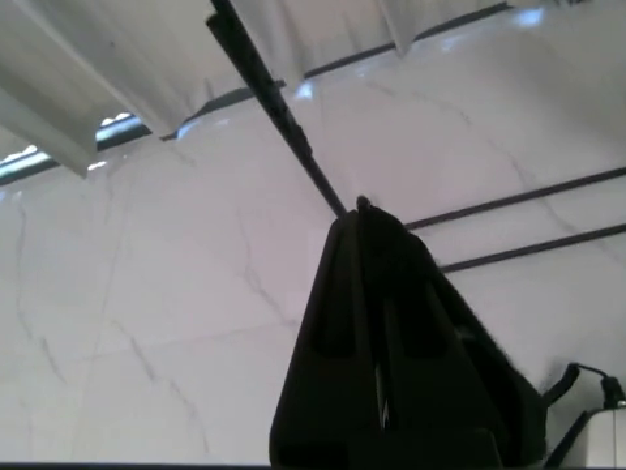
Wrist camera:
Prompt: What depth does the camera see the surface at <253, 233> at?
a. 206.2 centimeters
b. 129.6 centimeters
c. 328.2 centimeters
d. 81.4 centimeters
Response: b

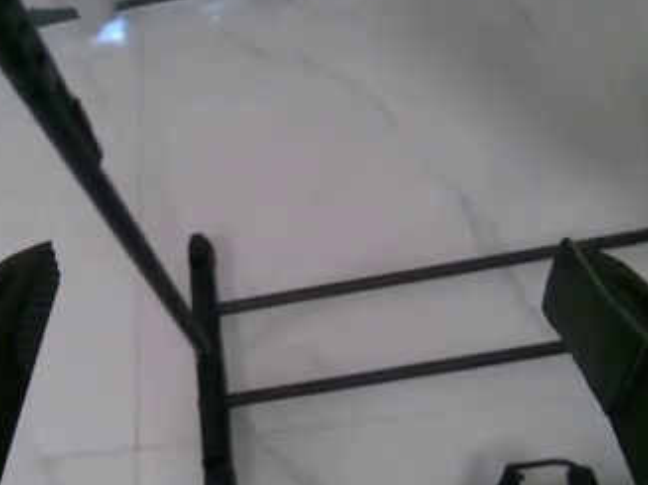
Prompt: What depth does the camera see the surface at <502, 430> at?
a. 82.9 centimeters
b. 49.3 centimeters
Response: a

